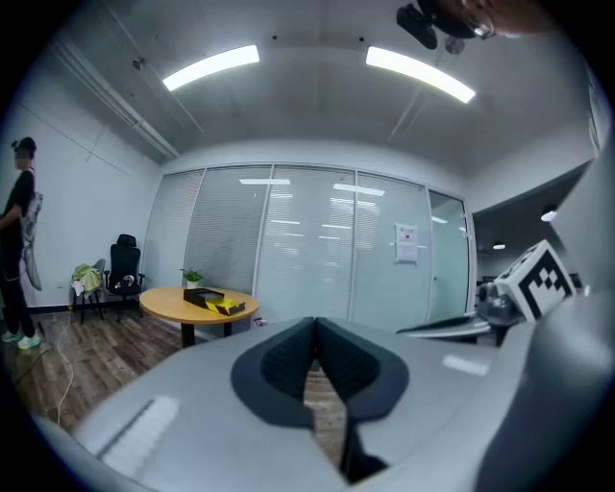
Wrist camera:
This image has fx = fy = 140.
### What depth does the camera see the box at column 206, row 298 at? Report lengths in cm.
88.5

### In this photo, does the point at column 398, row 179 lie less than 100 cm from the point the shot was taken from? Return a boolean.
False

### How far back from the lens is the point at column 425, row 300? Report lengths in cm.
152.9

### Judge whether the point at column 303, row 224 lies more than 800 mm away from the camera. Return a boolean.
True

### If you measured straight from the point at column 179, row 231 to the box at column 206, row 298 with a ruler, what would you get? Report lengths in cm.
147.3

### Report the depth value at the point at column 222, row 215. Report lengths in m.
1.691

